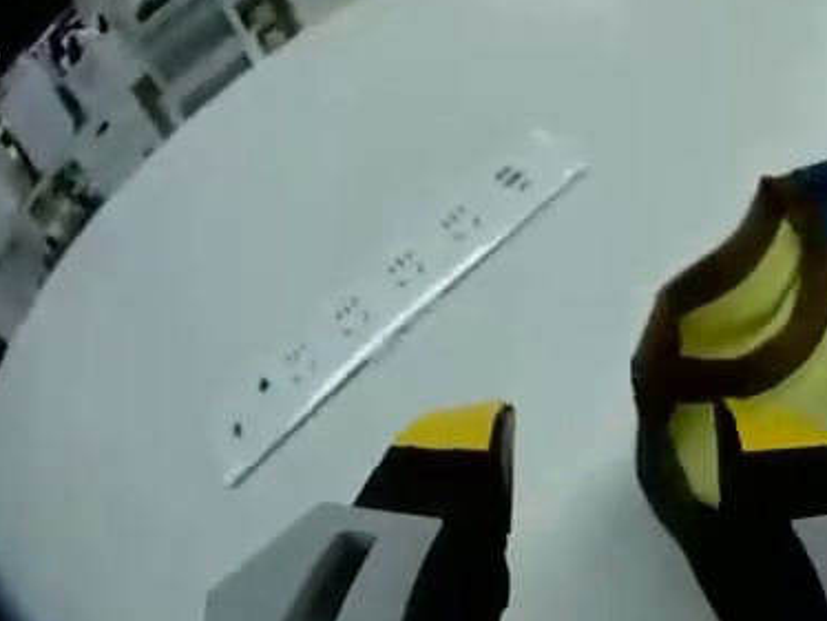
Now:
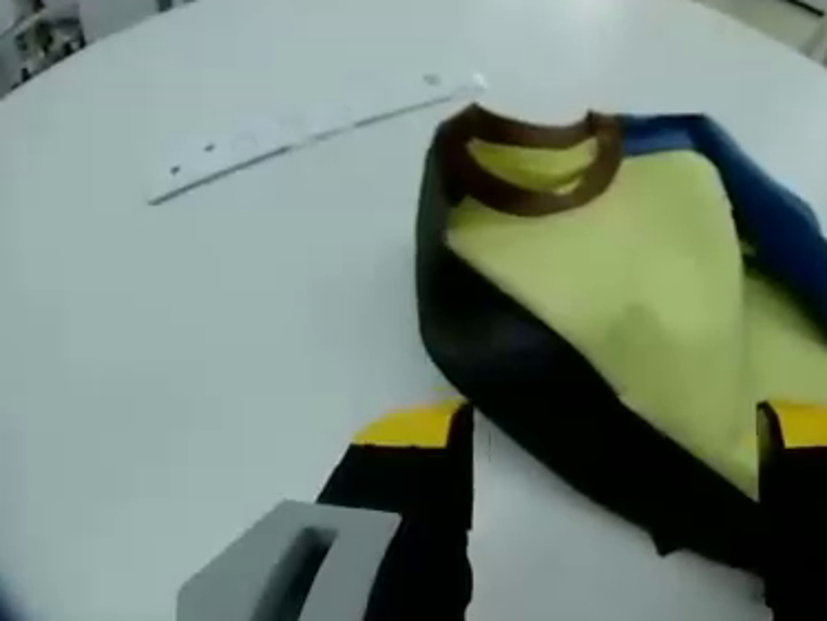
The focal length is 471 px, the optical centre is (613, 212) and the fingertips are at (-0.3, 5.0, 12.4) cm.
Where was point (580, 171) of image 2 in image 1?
[791, 281]
